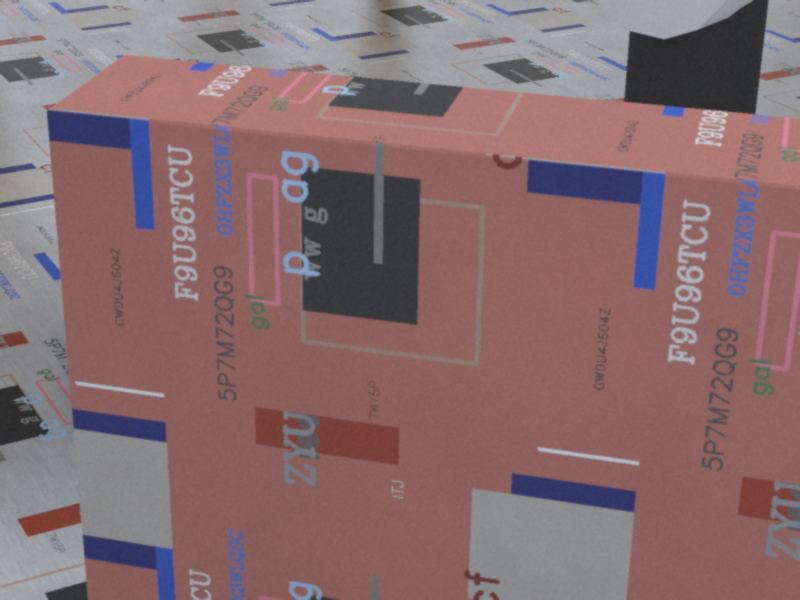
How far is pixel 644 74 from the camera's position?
89.3cm

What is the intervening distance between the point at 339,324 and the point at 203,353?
0.155 feet

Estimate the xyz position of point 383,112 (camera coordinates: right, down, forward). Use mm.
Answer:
(-5, -56, 483)

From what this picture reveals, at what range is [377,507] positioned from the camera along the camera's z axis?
0.512 m

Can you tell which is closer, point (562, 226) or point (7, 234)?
point (562, 226)

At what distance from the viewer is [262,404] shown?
0.507m

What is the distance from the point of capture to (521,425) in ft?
1.596

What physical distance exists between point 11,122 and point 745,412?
722 mm

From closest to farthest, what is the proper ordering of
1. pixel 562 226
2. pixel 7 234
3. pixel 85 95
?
pixel 562 226 < pixel 85 95 < pixel 7 234

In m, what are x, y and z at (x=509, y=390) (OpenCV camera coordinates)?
(0.033, 0.027, 0.482)

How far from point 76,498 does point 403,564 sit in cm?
19.9

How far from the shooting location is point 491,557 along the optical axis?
50.9 cm

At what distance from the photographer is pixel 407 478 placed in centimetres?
50.5

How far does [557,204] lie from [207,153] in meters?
0.104

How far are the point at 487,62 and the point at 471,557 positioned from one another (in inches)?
29.33

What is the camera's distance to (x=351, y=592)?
52.9cm

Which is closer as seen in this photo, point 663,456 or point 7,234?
point 663,456

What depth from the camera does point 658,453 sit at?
0.479 meters

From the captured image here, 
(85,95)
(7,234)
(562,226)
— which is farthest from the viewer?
(7,234)

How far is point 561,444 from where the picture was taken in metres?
0.486

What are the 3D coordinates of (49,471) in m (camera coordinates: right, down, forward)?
(-0.148, 0.073, 0.684)

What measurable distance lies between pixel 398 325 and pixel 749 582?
132mm
